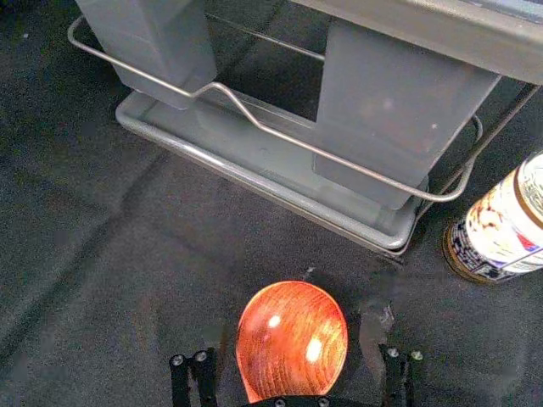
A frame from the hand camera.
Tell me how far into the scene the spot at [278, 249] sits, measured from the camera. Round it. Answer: Around 9 in.
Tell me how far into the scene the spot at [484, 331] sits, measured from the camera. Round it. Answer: Around 8 in.
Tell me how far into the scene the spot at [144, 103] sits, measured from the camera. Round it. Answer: Around 10 in.
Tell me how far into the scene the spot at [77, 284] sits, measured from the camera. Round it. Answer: Around 9 in.
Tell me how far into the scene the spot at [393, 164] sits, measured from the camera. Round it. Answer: Around 6 in.
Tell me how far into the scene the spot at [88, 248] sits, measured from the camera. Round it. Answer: Around 9 in.
